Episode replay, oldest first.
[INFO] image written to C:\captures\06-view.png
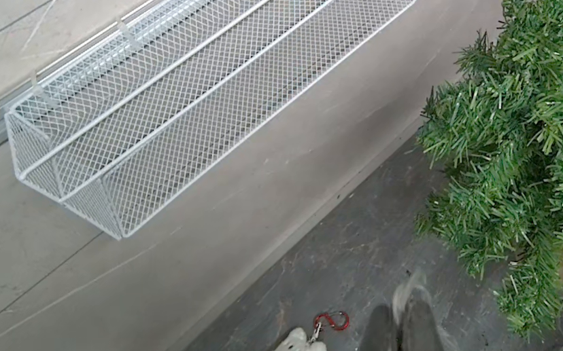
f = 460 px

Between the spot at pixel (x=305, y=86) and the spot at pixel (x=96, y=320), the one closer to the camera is the spot at pixel (x=305, y=86).
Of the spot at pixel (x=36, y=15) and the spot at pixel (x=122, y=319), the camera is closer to the spot at pixel (x=36, y=15).
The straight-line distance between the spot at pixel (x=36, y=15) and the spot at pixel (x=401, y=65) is 19.7 inches.
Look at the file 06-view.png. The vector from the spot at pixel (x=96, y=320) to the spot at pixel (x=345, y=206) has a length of 14.7 inches.
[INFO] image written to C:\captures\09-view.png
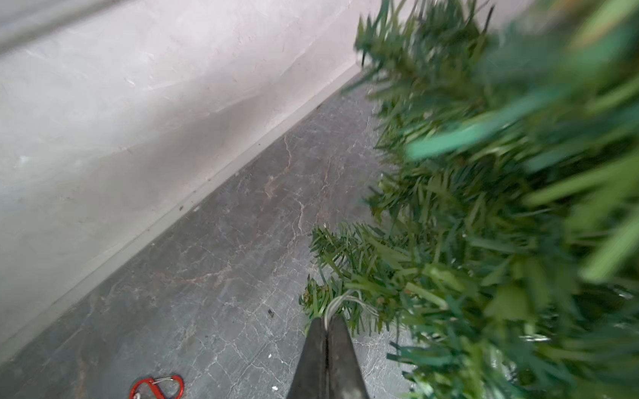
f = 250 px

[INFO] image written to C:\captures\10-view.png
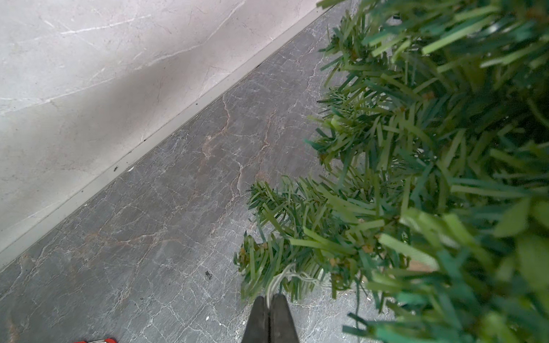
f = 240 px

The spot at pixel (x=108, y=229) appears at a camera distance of 11.1 inches.
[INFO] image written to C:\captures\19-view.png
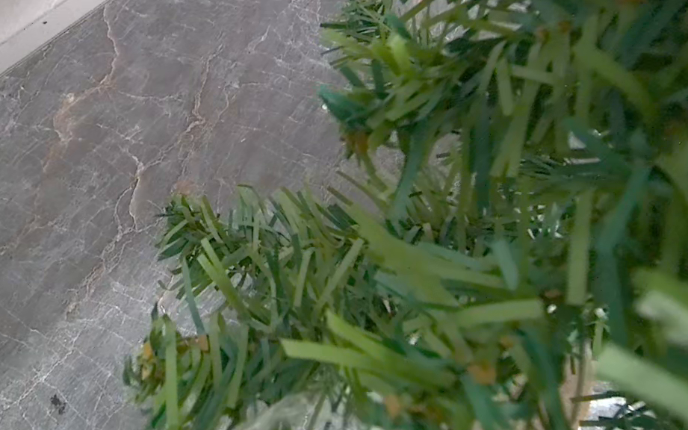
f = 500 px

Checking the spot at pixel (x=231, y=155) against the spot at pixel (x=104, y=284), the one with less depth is the spot at pixel (x=104, y=284).
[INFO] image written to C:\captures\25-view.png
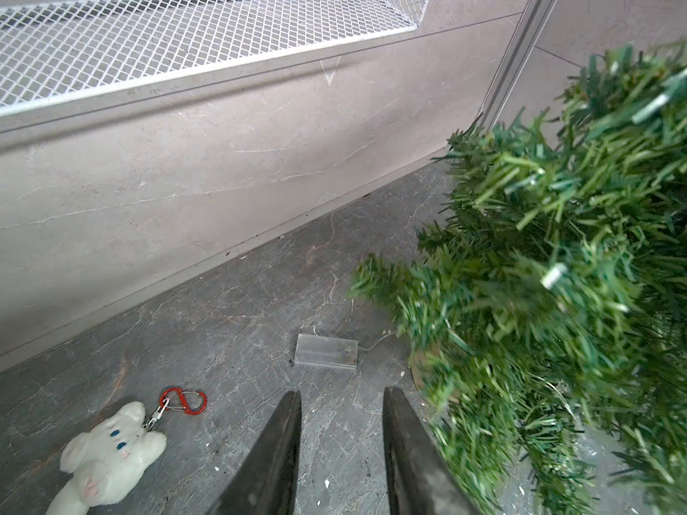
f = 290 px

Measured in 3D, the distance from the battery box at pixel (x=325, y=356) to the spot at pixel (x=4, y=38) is 14.6 inches.
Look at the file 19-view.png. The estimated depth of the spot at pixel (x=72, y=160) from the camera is 10.5 inches.
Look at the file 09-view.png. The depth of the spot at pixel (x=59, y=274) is 12.5 inches.
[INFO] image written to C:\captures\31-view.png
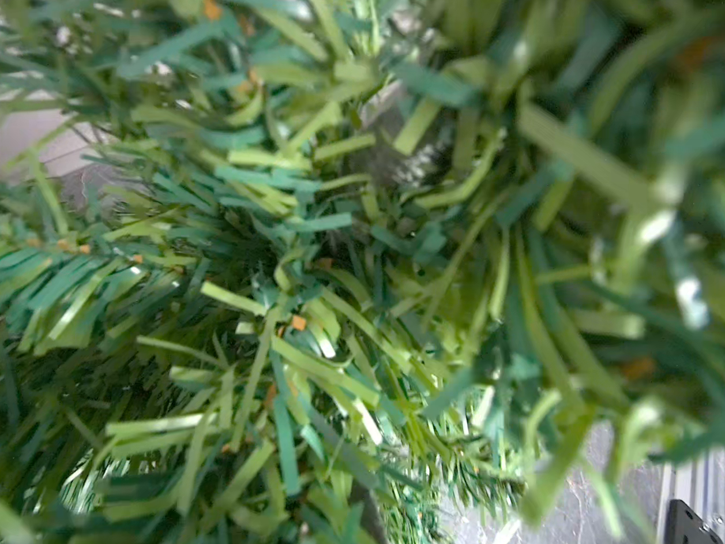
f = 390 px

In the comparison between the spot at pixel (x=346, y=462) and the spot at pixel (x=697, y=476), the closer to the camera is the spot at pixel (x=346, y=462).
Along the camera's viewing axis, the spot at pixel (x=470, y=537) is 15.2 inches out.
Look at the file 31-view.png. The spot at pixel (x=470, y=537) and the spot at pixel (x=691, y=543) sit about 11.6 inches from each other.
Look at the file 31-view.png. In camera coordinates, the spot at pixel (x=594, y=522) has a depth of 17.9 inches.
